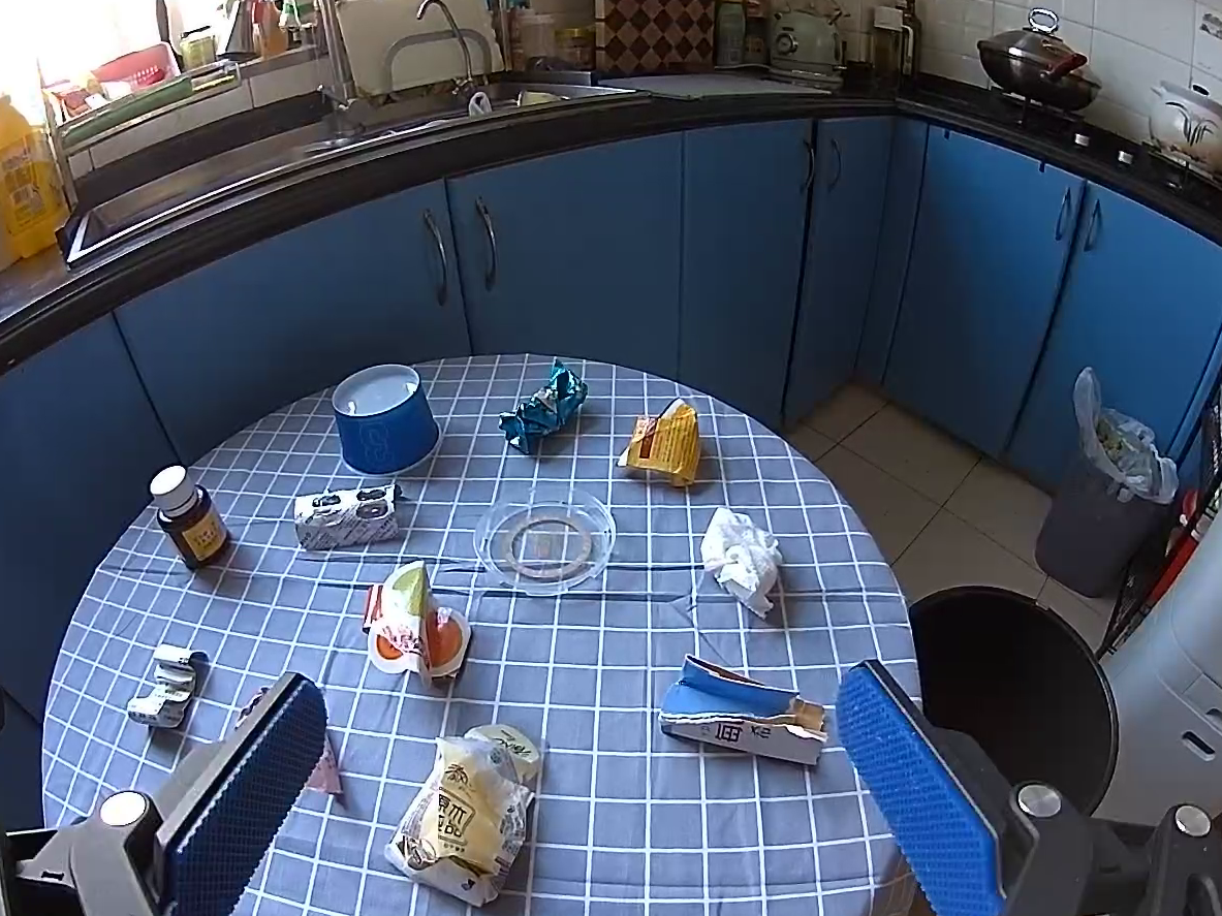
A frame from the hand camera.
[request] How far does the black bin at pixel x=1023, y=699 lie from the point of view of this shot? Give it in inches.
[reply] approx. 17.5 inches
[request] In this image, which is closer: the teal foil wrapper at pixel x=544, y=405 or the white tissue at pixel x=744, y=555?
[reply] the white tissue
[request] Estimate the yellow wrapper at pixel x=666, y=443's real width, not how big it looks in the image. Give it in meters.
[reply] approx. 0.049 meters
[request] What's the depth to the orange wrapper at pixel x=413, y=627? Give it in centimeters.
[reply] approx. 32.3 centimeters
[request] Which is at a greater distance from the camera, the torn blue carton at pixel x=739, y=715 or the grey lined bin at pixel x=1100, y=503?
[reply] the grey lined bin
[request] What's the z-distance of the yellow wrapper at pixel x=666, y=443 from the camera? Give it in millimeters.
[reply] approx. 442 millimeters
